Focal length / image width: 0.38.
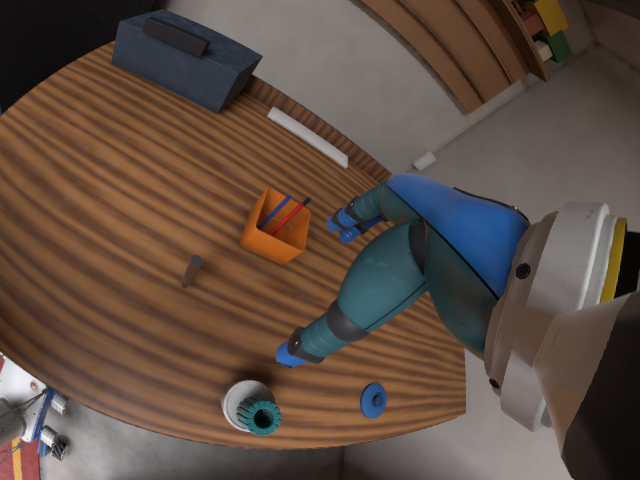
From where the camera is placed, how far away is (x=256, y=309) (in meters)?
0.517

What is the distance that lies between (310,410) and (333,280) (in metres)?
0.368

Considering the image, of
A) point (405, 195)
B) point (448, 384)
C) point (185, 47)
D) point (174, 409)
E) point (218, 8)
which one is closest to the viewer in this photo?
point (405, 195)

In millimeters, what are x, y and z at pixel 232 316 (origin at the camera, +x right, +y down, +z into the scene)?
(-186, 163, 476)

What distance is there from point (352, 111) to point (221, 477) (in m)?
2.756

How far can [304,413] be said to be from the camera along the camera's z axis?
46.5 centimetres

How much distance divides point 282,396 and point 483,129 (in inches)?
88.55

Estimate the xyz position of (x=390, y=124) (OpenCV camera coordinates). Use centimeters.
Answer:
(60.8, -99.5, 186.8)

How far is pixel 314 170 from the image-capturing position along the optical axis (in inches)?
34.16

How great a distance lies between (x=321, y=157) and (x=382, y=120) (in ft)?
4.130

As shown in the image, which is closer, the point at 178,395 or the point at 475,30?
the point at 178,395

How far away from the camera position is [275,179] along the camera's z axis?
724mm

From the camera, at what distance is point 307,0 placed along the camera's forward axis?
3.536 ft

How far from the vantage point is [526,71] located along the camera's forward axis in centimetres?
104.7

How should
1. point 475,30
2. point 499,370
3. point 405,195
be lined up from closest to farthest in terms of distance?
point 499,370 < point 405,195 < point 475,30

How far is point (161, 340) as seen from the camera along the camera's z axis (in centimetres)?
36.1

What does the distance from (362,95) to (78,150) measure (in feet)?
6.163

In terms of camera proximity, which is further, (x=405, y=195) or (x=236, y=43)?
(x=236, y=43)

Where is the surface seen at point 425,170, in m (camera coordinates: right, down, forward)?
(0.973, -0.641, 2.030)

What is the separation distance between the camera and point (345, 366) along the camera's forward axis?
59.4 centimetres

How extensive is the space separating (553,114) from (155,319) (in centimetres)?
236.5

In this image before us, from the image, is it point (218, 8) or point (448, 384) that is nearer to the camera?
point (448, 384)

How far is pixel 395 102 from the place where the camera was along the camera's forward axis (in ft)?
5.545
